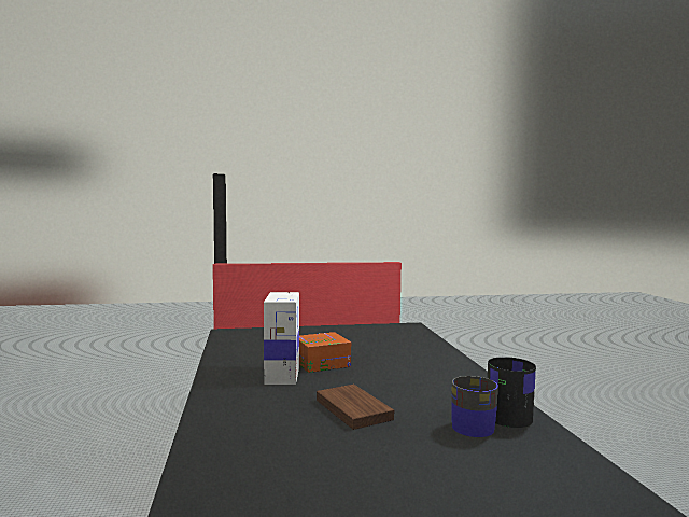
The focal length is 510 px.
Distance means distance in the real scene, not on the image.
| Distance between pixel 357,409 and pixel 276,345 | 19.3 centimetres |
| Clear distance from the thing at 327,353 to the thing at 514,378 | 27.3 centimetres |
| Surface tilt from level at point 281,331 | 90 deg |
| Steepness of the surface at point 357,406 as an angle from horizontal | 0 deg |
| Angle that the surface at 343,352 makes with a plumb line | 0 deg |
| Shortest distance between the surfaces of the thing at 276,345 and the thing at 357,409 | 7.5 centimetres |
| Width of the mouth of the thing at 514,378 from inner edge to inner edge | 6.1 centimetres |
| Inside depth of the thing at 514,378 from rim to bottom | 7.2 centimetres |
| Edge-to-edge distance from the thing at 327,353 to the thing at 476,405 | 26.4 centimetres |
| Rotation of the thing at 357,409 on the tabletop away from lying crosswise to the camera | 61 deg |
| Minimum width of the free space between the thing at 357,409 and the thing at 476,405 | 7.7 centimetres |
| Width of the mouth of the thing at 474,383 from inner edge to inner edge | 5.6 centimetres |
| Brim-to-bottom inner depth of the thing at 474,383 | 5.8 centimetres |
